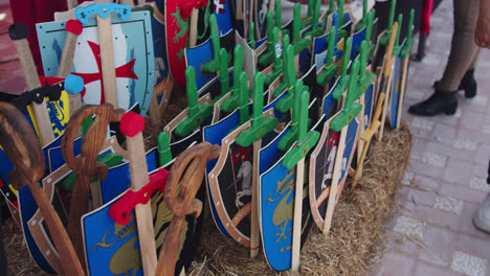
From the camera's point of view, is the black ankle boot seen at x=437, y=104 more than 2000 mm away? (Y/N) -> Y
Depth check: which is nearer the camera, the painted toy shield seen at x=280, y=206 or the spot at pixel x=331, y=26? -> painted toy shield seen at x=280, y=206
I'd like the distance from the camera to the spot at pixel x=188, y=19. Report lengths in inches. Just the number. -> 85.4
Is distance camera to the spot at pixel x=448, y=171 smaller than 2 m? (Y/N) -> N
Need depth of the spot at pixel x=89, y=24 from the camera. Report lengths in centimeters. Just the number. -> 182.1
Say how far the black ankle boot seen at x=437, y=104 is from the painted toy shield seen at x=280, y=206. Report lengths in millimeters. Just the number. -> 1667
